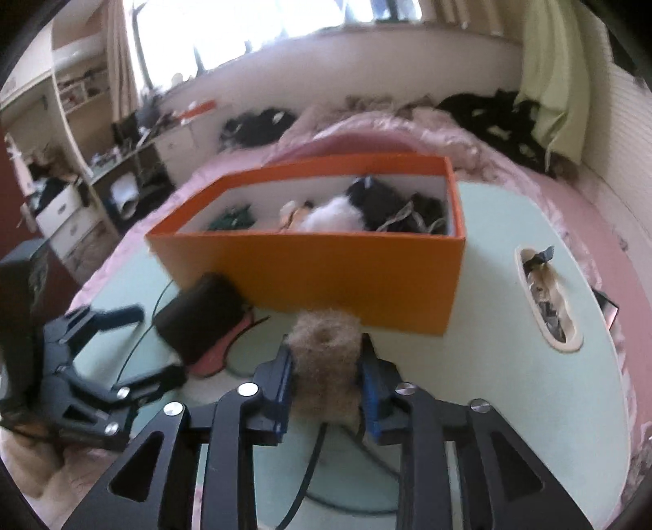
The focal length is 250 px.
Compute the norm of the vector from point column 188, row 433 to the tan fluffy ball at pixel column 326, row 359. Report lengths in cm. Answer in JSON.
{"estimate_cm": 5.6}
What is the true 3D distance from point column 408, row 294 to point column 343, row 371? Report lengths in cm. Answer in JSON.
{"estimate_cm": 6.8}
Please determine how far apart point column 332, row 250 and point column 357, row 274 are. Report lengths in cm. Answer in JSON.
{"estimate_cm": 2.1}
